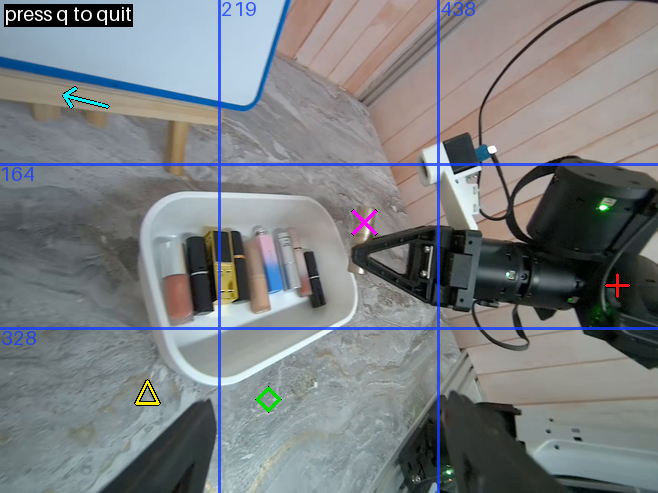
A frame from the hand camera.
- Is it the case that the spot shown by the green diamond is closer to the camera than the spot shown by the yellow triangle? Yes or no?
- No.
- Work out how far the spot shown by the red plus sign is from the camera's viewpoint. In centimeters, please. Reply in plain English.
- About 22.0 cm.
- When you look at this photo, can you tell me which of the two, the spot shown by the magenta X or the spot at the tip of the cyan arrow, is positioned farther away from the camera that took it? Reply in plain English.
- I'd go with the spot shown by the magenta X.
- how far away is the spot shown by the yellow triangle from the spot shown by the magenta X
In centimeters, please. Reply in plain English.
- roughly 23.6 cm
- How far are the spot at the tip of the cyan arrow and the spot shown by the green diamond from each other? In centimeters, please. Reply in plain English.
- roughly 29.9 cm
